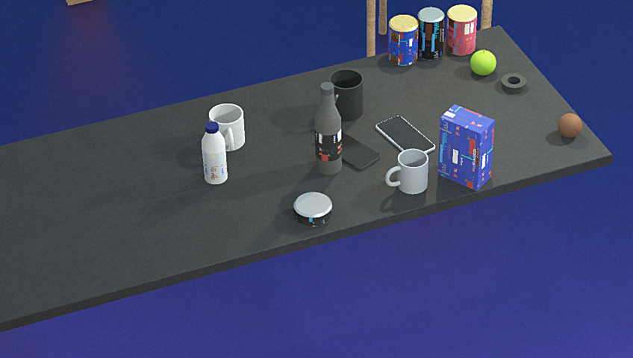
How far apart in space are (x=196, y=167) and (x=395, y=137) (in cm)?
47.3

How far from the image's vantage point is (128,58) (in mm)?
5329

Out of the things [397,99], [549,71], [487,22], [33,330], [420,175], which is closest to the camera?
[420,175]

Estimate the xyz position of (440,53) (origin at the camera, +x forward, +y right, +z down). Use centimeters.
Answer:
(371.2, 31.3, -31.7)

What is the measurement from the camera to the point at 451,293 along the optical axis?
4.366m

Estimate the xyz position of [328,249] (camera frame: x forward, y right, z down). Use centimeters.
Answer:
(452.4, 3.8, 21.7)

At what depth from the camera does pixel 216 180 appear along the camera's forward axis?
131.98 inches

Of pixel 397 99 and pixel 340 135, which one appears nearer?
pixel 340 135

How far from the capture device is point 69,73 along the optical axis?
5266mm

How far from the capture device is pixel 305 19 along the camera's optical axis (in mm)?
5500

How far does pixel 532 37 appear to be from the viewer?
5380 millimetres

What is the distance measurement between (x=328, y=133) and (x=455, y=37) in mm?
568

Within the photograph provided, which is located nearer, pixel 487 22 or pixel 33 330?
pixel 33 330

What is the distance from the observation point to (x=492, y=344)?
4.204 m

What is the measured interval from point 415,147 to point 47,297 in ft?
3.035

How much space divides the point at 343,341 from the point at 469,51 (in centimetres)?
98.6

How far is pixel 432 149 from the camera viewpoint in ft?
11.260

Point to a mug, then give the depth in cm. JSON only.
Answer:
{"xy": [348, 93], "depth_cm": 347.5}
